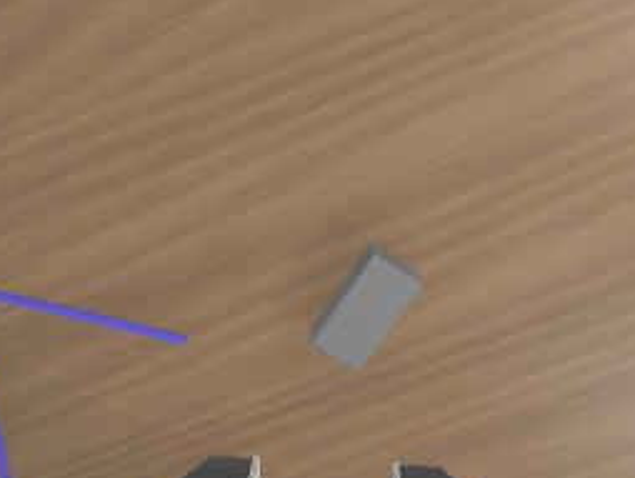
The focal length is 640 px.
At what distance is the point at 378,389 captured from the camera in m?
0.348

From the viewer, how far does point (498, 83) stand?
299 millimetres

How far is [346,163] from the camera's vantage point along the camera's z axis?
310 mm

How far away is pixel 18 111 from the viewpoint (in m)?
0.300

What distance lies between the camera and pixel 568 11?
289 millimetres

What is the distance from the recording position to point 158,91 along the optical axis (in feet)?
0.979

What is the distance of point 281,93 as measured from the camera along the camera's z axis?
11.78 inches

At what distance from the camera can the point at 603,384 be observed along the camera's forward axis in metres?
0.349

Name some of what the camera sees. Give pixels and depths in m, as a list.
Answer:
- block (366, 306): 0.312 m
